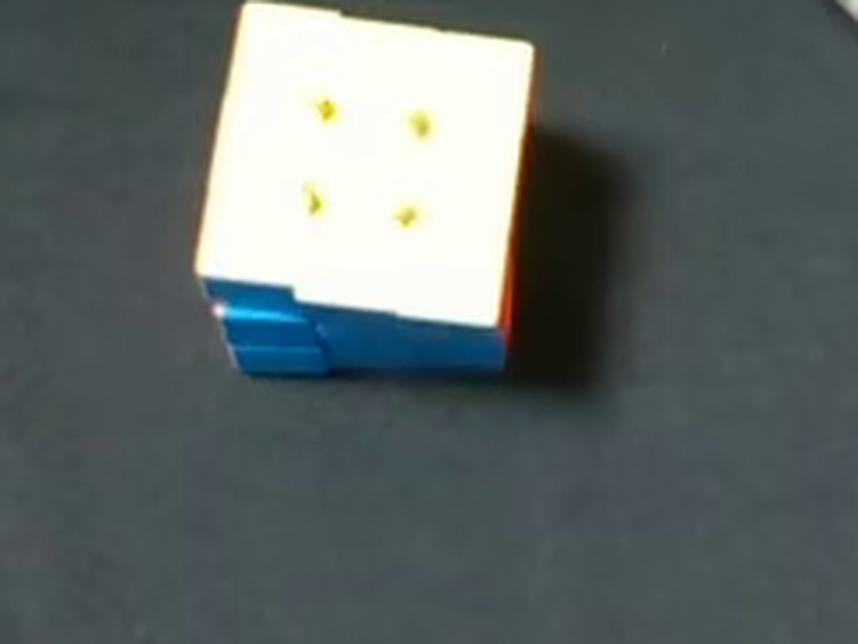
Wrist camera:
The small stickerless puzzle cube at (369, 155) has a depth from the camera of 0.390m.
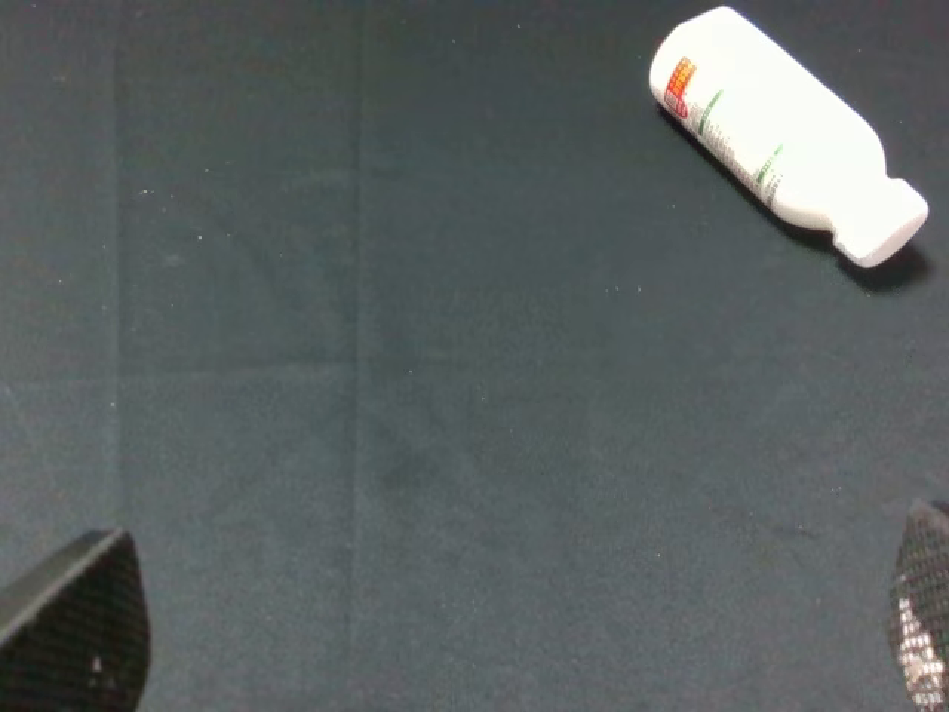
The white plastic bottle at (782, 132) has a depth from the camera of 0.431m.
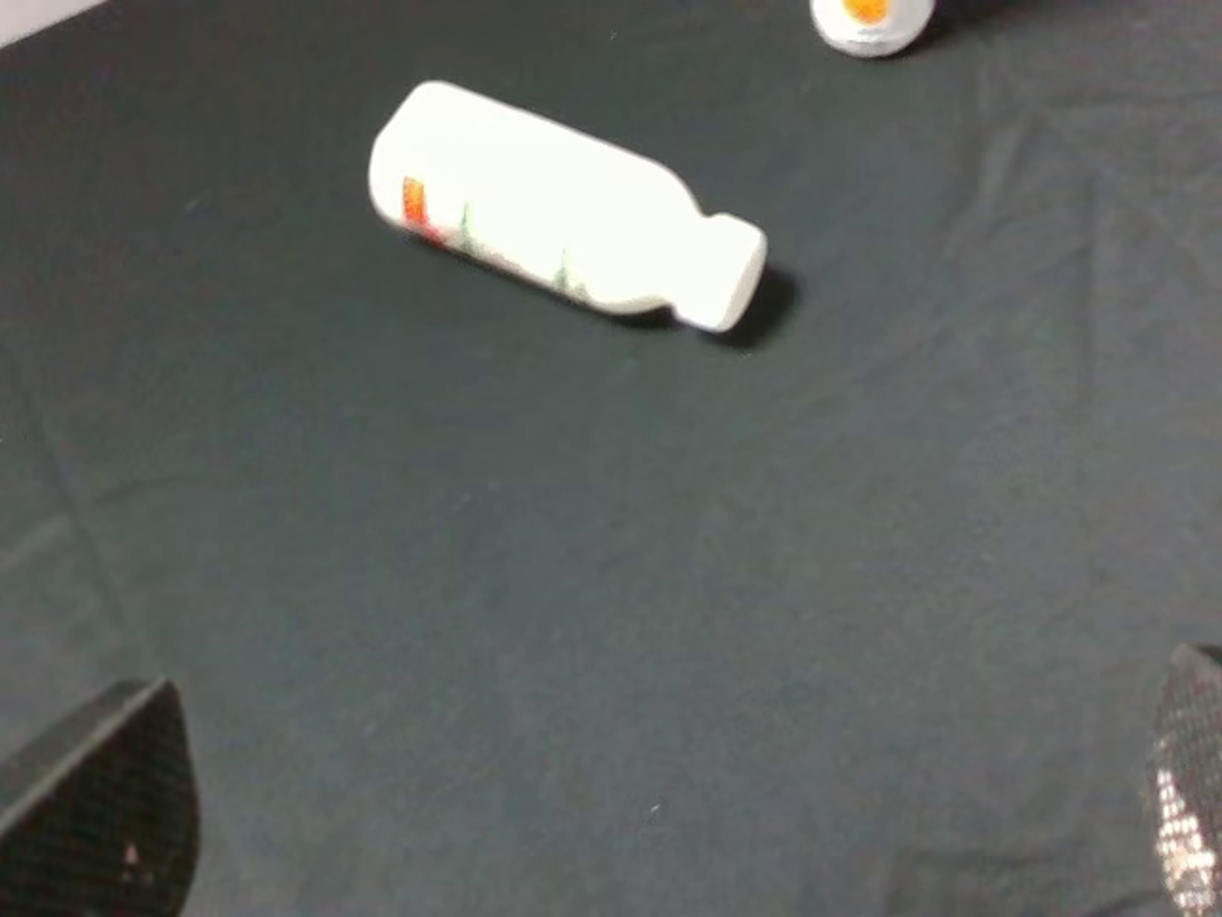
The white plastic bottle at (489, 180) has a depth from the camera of 0.436m.
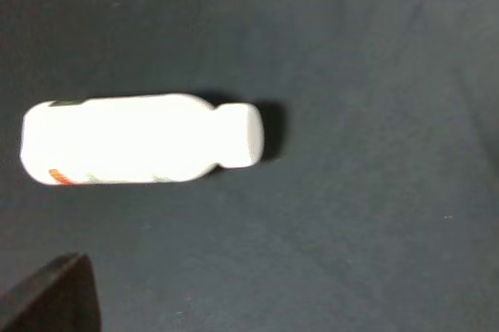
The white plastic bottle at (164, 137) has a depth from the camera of 0.367m.
